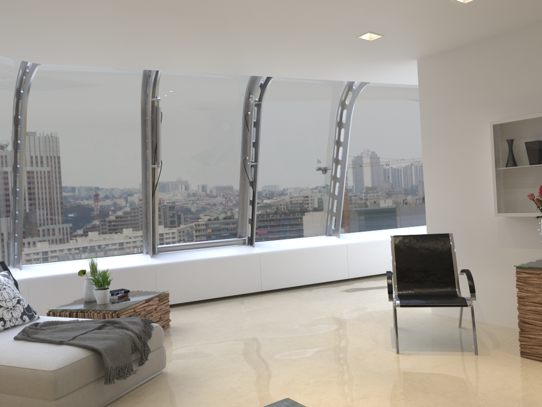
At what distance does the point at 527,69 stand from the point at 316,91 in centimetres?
325

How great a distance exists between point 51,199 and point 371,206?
5.14 m

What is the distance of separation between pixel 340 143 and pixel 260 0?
14.1 ft

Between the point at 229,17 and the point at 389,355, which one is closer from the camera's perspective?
the point at 229,17

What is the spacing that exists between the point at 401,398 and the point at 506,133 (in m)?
2.69

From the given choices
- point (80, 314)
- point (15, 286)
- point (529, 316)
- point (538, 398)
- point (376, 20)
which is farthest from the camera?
point (80, 314)

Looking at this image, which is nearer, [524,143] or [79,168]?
[524,143]

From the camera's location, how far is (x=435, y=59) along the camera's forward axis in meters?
5.18

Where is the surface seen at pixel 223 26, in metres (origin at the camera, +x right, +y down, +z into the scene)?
(-0.40, -1.50, 3.98)

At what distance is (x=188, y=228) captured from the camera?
701cm

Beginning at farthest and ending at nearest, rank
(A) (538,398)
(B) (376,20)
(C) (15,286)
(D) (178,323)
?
(D) (178,323), (C) (15,286), (B) (376,20), (A) (538,398)

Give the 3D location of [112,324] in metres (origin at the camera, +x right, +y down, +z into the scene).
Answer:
(-1.28, 0.97, 3.78)

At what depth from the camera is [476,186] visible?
4.87 meters

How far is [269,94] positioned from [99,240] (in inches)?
126

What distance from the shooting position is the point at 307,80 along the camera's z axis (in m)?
6.91

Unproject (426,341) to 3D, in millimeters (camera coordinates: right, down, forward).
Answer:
(1459, 1290, 4409)

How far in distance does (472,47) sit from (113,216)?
492cm

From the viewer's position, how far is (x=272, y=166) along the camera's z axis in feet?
24.0

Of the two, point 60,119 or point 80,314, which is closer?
point 80,314

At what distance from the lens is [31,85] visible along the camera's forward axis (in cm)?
562

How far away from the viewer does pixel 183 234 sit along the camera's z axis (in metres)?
7.00

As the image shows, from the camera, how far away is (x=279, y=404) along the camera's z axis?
3.20 m

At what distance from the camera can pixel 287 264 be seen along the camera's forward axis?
7.19 m
